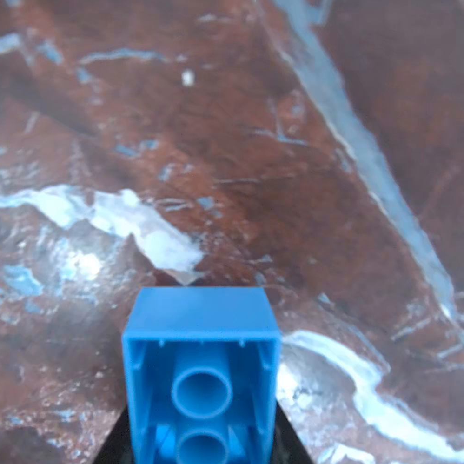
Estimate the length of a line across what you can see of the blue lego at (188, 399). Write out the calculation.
Real span ~ 3.2 cm
Opposite edges: (128, 399), (275, 399)
Span in pixels = 275 - 128 = 147 px
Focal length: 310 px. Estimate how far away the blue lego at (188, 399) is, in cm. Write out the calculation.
Distance = focal length * real span / span in pixels = 310 * 3.2 / 147 = 6.7 cm
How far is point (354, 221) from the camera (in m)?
0.080
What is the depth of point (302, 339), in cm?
9.0
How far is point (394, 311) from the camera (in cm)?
8.8
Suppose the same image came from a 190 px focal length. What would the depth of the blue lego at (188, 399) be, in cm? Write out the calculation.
Distance = focal length * real span / span in pixels = 190 * 3.2 / 147 = 4.1 cm
